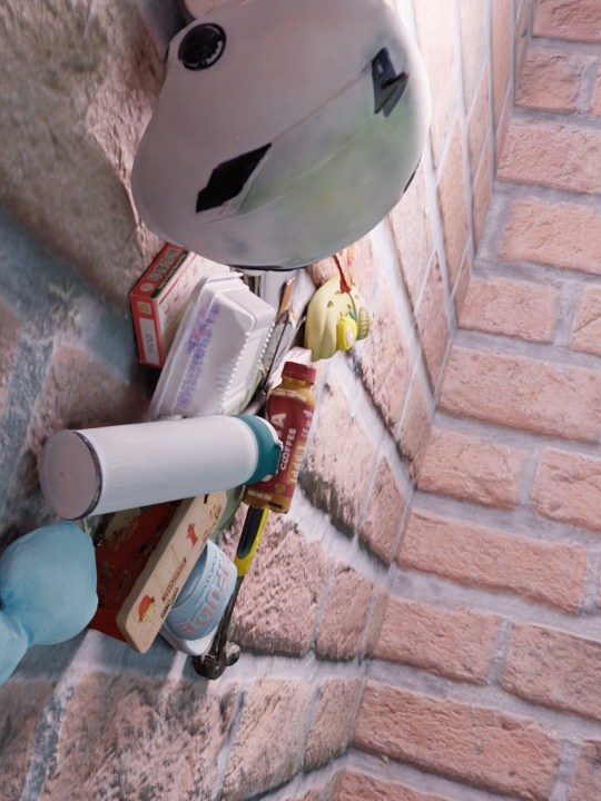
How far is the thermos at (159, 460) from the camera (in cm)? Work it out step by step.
Edges: (39, 480), (276, 438)
Real size across the line of sight ≈ 19.5 cm
Size in the image = √((276 - 39)² + (480 - 438)²) = 241 px
Focal length ≈ 1020 px
Depth = focal length × real size / size in the image = 1020 × 19.5 / 241 = 82.5 cm
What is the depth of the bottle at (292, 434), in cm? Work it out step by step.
Edges: (300, 362), (266, 508)
Real size across the line of sight ≈ 17.6 cm
Size in the image = √((300 - 266)² + (508 - 362)²) = 150 px
Depth = focal length × real size / size in the image = 1020 × 17.6 / 150 = 119.7 cm
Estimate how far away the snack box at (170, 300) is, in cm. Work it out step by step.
Edges: (212, 261), (140, 362)
Real size across the line of sight ≈ 11.2 cm
Size in the image = √((212 - 140)² + (362 - 261)²) = 124 px
Depth = focal length × real size / size in the image = 1020 × 11.2 / 124 = 92.1 cm
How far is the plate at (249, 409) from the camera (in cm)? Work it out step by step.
Edges: (262, 370), (221, 534)
Real size across the line of sight ≈ 18.9 cm
Size in the image = √((262 - 221)² + (534 - 370)²) = 169 px
Depth = focal length × real size / size in the image = 1020 × 18.9 / 169 = 114.1 cm
